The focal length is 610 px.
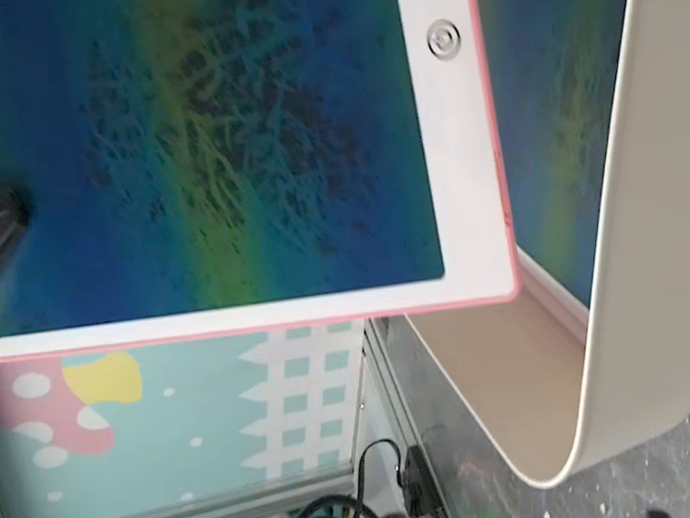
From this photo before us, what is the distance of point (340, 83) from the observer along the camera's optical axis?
0.248 meters

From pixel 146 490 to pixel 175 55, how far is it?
73.5 centimetres

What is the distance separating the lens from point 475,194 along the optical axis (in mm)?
229

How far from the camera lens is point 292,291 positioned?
28.2 centimetres

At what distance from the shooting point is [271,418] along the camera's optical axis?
2.926 feet

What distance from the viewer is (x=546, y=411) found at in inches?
11.03

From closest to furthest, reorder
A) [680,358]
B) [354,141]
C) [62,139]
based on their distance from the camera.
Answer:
[680,358]
[354,141]
[62,139]

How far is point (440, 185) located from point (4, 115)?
209mm

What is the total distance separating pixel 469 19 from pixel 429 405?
0.454m

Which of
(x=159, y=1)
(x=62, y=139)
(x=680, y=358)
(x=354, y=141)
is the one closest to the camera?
(x=680, y=358)

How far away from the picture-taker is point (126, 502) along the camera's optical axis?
913 mm

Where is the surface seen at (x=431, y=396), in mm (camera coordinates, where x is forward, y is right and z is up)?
(602, 88, -123)

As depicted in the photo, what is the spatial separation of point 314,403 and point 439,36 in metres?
0.724

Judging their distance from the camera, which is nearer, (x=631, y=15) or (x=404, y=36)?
(x=631, y=15)

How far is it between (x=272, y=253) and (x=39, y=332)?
134mm

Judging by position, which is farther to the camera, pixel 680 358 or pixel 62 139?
pixel 62 139

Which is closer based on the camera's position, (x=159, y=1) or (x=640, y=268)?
(x=640, y=268)

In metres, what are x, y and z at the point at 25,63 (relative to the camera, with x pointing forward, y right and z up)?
(0.318, -0.132, 0.082)

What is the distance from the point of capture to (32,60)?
316 millimetres

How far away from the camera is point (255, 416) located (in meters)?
0.883

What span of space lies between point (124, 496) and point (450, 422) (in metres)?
0.512

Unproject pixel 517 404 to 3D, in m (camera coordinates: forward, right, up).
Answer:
(0.292, 0.085, -0.066)

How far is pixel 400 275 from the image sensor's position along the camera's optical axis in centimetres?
25.5
